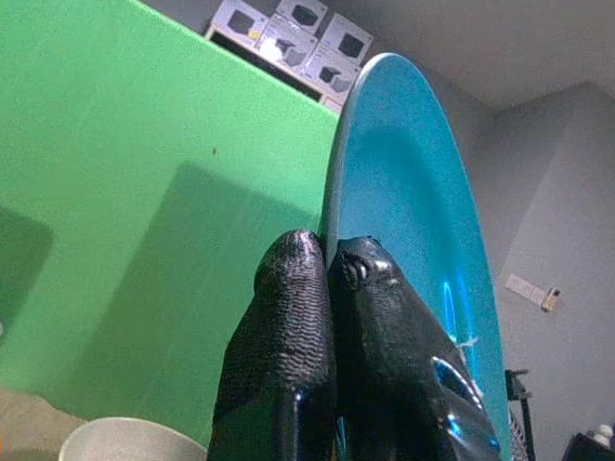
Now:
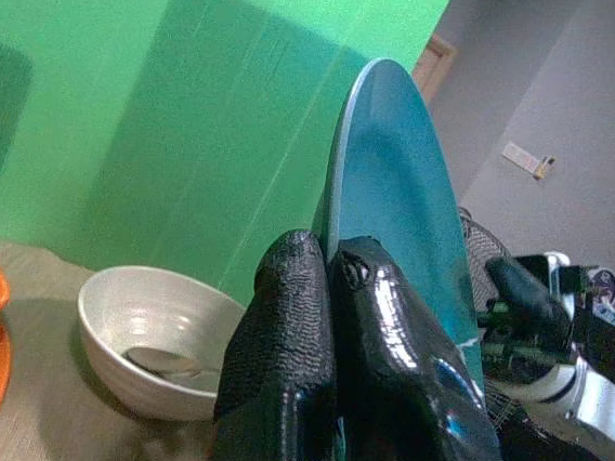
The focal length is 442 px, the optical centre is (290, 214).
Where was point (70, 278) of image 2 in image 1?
[59, 428]
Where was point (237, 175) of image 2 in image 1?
[223, 326]
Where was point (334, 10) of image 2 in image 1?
[307, 183]
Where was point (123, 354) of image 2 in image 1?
out of view
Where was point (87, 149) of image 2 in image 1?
[90, 304]
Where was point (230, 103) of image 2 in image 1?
[218, 262]
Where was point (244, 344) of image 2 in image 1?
on the gripper
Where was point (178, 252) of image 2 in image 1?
[165, 401]
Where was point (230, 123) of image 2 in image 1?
[217, 279]
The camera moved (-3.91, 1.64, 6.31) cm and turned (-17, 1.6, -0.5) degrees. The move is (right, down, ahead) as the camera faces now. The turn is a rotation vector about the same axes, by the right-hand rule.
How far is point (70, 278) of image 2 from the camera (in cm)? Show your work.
Match in image 1: (59, 428)
Lens distortion: small
Without the rotation = (59, 428) rotated by (17, -1.6, 0.5) degrees = (63, 283)
Shift in x = 63 − 70 = -7 px, too small to triangulate
Depth by eye ≈ 44.9 cm
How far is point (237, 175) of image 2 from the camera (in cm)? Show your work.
Match in image 1: (223, 326)
Lens distortion: small
Without the rotation = (223, 326) rotated by (17, -1.6, 0.5) degrees = (212, 192)
Shift in x = 212 − 237 = -25 px
Pixels from centre = 212 − 290 = -78 px
Depth = (focal length × move right − pixels from centre × move ahead) ÷ shift = (442 × (-3.91) − (-78) × 6.31) ÷ (-25) = (-1728.22 − (-492.18)) ÷ (-25) = -1236.04 ÷ (-25) = 49.4 cm
